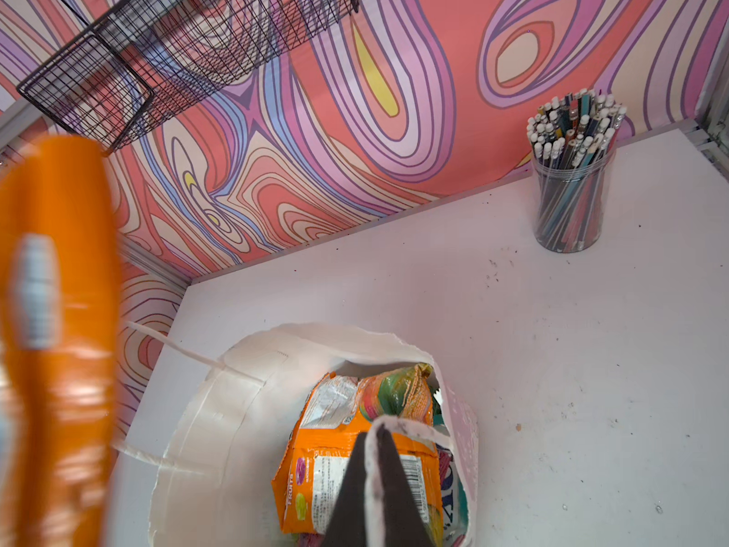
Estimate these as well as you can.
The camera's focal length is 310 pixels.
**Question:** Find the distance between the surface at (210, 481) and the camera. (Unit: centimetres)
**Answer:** About 26 centimetres.

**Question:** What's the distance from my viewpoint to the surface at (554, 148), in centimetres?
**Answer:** About 32 centimetres.

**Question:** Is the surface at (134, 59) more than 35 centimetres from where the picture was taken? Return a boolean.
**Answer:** True

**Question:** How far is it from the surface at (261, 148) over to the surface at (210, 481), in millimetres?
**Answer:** About 513 millimetres.

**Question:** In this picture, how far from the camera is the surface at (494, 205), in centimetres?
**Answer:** About 54 centimetres.

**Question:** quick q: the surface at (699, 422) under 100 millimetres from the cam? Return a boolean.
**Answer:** False

